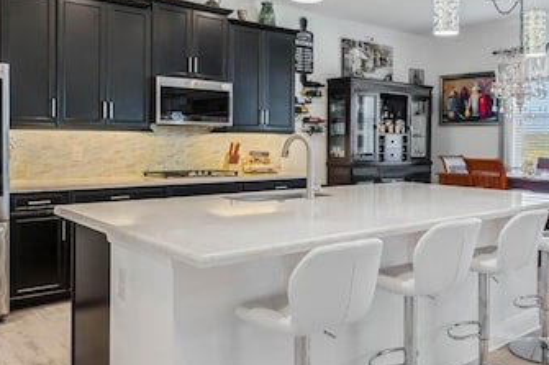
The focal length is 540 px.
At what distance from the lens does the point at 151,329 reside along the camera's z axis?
7.06 feet

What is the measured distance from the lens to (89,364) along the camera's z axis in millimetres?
2809

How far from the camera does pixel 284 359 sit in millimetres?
2309

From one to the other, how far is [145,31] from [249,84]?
1156mm

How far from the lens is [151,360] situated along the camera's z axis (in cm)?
216

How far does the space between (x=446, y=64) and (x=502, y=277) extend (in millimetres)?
4931

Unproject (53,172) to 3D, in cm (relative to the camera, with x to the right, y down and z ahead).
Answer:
(-186, -10, 493)

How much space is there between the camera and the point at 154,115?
5.03 metres

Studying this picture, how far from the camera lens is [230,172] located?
5.63 m

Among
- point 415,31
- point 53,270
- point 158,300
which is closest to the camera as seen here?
point 158,300

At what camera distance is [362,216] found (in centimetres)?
237

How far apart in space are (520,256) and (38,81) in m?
3.77

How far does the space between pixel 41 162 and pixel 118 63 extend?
41.6 inches

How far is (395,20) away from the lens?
263 inches

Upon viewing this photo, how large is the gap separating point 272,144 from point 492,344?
3591 mm

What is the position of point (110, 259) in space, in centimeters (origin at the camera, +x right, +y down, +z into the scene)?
(-69, 32, 246)

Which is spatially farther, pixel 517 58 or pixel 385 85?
pixel 385 85

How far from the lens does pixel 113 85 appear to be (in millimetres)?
4824

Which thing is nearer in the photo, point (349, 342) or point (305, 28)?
point (349, 342)

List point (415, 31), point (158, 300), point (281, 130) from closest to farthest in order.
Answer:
point (158, 300), point (281, 130), point (415, 31)

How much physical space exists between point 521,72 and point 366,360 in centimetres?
319

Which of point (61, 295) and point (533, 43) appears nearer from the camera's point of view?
point (533, 43)

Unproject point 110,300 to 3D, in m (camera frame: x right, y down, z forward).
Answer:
(-0.69, 0.50, 2.49)
